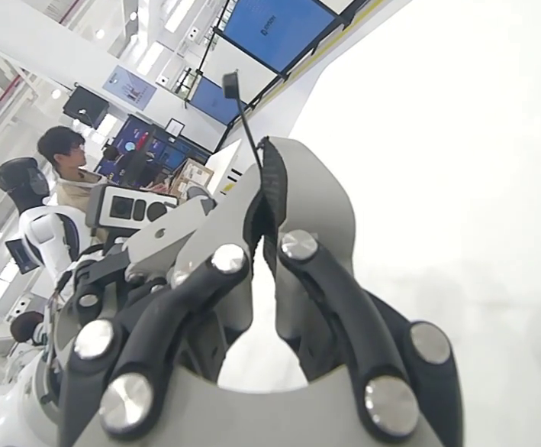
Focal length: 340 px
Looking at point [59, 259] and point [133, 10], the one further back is point [133, 10].
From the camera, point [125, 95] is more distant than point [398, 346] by 3.48 m.
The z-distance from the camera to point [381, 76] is 0.42 m.
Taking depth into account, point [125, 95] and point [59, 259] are 2.85 m apart.
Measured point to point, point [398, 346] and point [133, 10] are 6.49 m apart.
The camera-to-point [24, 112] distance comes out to 4.60 m.
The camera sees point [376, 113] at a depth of 0.40 m.
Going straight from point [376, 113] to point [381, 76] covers 0.07 m.
